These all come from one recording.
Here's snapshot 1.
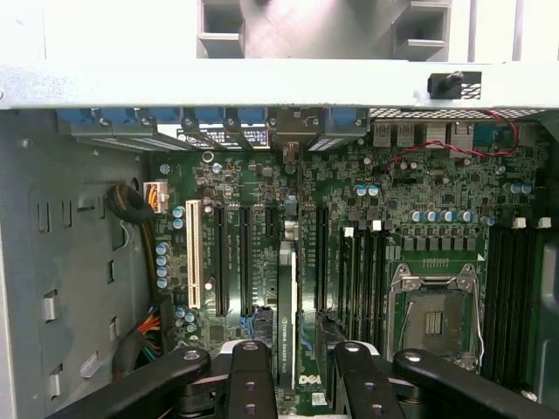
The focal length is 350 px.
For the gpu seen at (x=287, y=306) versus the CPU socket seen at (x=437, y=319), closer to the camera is the gpu.
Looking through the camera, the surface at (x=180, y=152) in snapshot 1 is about 10.7 in away.
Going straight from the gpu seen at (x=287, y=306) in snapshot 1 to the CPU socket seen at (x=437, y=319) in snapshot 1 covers 6.1 in.
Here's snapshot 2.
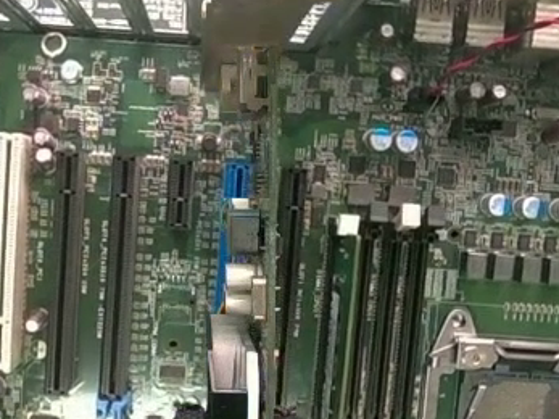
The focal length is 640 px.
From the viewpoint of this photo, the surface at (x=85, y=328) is 9.1 in away.
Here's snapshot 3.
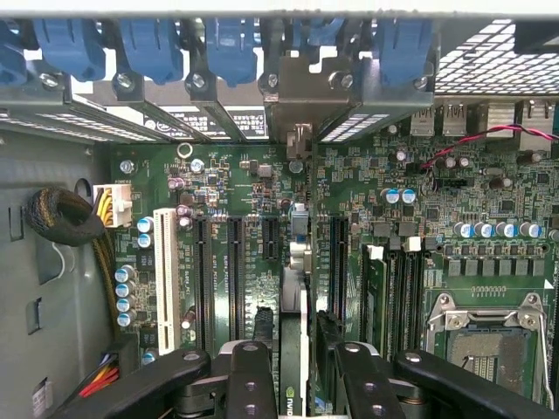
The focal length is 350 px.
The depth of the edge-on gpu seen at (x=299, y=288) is 5.6 in.
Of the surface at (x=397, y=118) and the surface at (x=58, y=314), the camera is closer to the surface at (x=397, y=118).
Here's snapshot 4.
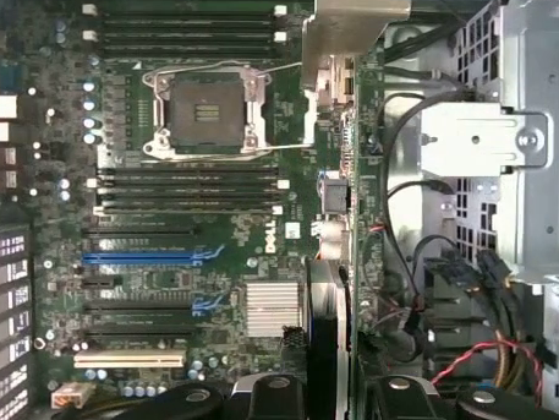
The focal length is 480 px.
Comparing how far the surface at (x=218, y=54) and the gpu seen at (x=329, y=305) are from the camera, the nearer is the gpu seen at (x=329, y=305).
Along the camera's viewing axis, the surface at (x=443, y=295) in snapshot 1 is 11.2 in out.
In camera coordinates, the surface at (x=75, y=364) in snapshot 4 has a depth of 15.4 in.
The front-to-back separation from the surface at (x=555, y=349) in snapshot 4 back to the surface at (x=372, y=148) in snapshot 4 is 2.9 in.
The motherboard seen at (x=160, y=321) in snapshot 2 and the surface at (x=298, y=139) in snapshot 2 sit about 3.4 in from each other.
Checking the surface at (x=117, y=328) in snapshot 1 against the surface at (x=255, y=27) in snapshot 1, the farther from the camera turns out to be the surface at (x=255, y=27) in snapshot 1.
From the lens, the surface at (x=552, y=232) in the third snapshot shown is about 8.2 in away.
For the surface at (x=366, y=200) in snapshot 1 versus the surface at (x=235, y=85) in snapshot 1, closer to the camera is the surface at (x=235, y=85) in snapshot 1.
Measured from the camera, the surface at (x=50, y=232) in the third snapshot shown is 5.6 in away.
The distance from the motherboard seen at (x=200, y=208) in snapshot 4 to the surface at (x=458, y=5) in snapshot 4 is 10.4 in.
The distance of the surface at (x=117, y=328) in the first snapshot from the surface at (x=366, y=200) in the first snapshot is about 8.1 in.
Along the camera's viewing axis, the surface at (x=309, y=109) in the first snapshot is 6.4 in out.
